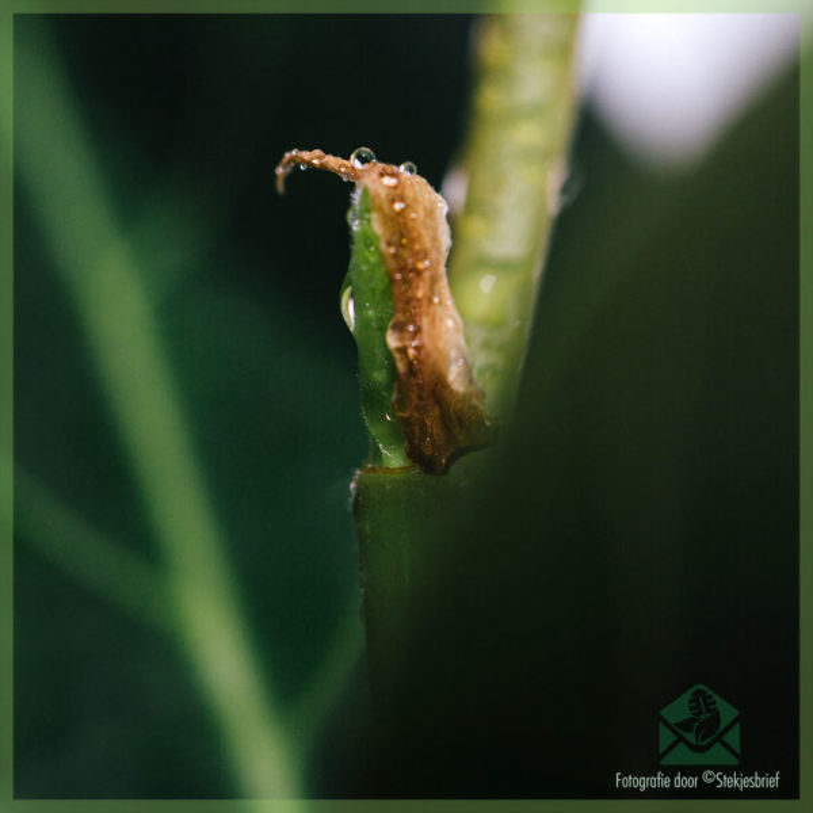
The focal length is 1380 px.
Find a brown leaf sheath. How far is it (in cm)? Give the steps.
Pixel: (418, 309)
Endpoints: (374, 160), (458, 453)
Span in the image = √((458 − 374)² + (453 − 160)²) = 305 px
Actual span ≈ 2.0 cm
Depth = focal length × actual span ÷ span in the image = 1380 × 2.0 ÷ 305 = 9.0 cm
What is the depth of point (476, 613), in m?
0.092
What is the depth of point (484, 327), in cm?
9.5
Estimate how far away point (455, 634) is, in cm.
9.3
